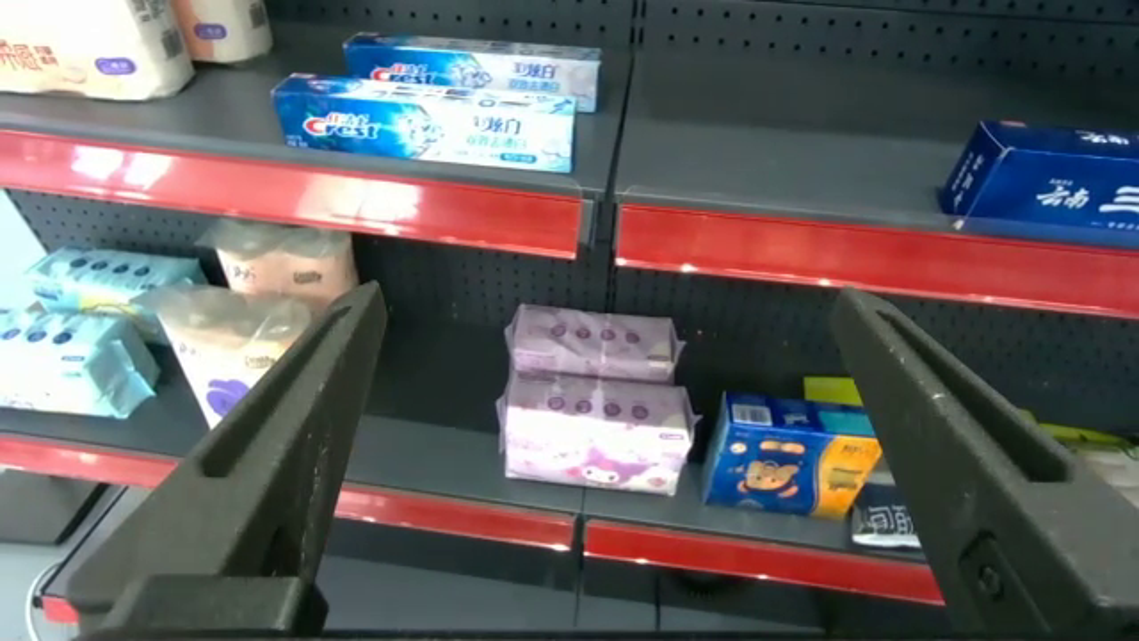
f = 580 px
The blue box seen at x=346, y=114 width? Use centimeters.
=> 4.7 centimeters
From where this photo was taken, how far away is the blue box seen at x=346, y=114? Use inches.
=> Its depth is about 14.8 inches.
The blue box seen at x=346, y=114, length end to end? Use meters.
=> close to 0.195 meters
